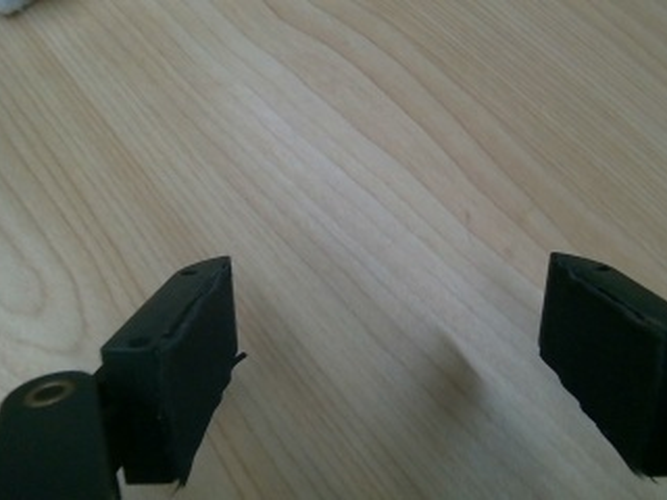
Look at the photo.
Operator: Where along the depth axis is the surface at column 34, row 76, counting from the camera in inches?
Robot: 5.4 inches.
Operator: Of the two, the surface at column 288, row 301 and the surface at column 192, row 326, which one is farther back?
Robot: The surface at column 288, row 301.
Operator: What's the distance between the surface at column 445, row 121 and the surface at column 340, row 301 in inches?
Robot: 2.9 inches.
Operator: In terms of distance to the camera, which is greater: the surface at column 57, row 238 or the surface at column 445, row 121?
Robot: The surface at column 445, row 121.
